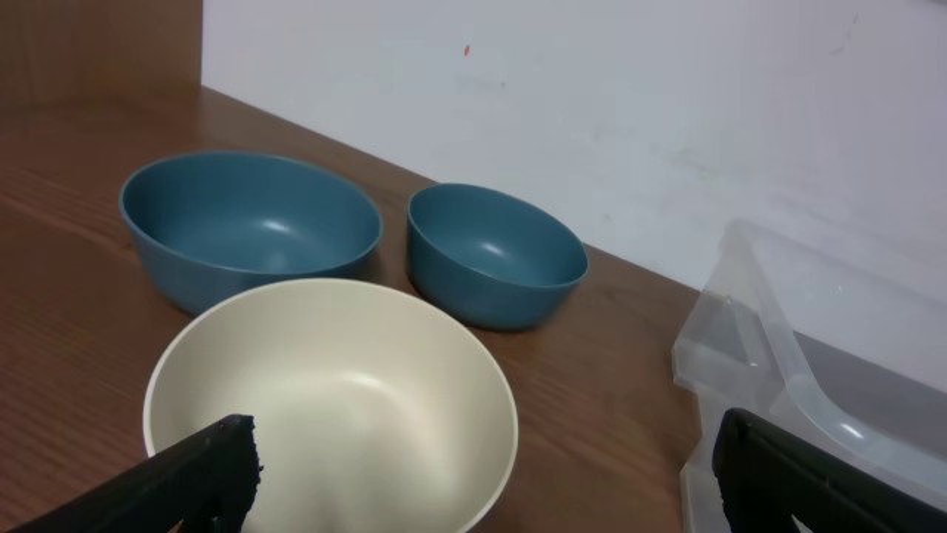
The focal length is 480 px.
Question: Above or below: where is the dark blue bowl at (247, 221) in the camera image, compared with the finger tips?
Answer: Above

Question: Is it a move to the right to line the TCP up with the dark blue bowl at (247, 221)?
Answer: Nope

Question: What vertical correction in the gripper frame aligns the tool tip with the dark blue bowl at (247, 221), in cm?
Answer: 7.0 centimetres down

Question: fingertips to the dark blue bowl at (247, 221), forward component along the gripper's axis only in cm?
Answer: ~30.7 centimetres

